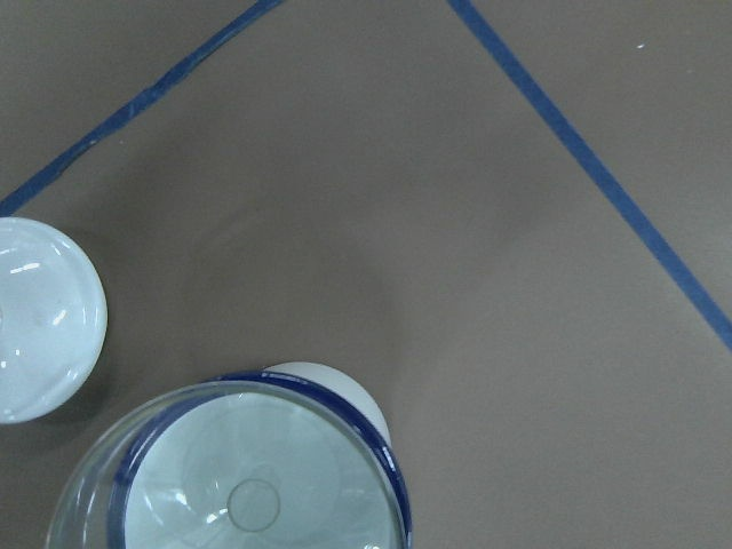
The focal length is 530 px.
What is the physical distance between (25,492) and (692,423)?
0.359 metres

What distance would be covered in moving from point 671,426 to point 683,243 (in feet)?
0.316

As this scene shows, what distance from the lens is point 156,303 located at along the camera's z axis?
0.292 metres

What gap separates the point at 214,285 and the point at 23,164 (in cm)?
13.2

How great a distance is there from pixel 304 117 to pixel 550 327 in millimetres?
176

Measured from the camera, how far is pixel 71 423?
0.290 m

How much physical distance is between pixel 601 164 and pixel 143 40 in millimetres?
265

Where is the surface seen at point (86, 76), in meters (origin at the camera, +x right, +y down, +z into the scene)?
(-0.160, -0.115, 0.303)

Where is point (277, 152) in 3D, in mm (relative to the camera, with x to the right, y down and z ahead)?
(-49, -69, 294)

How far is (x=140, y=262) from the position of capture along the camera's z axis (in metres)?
0.294

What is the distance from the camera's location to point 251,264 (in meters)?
0.291

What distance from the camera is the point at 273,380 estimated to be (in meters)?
0.192

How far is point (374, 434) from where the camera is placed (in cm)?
19.0

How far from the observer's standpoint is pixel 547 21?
29.2 cm

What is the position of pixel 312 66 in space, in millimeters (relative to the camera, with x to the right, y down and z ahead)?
(-30, -117, 297)

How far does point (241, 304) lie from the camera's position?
29.0cm

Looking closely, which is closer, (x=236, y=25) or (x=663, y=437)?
(x=663, y=437)

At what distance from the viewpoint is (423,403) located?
0.283 m

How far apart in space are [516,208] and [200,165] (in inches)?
6.91
